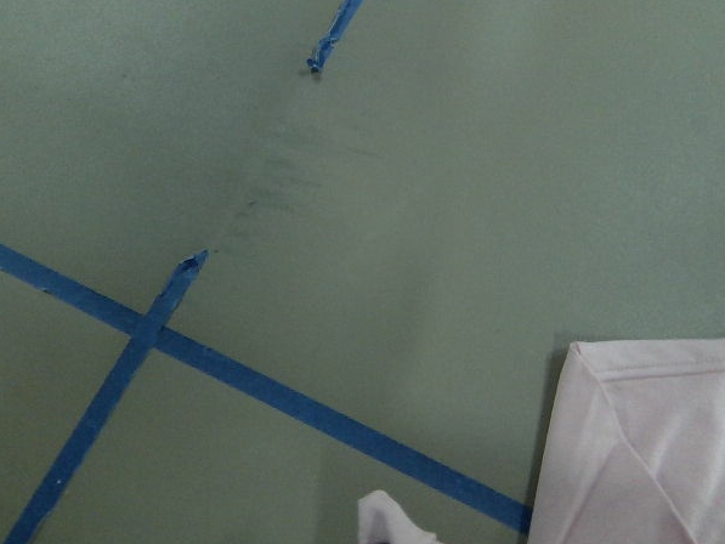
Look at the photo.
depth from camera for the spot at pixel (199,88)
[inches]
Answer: The spot at pixel (199,88) sits about 11.0 inches away.
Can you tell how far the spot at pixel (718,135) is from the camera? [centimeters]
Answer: Somewhere near 28.8 centimeters.
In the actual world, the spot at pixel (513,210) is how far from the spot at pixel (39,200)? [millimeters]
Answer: Around 219 millimeters.
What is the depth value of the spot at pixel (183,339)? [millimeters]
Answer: Somewhere near 240 millimeters.
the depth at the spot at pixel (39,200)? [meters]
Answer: 0.257 meters.
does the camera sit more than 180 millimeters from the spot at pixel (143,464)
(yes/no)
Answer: yes
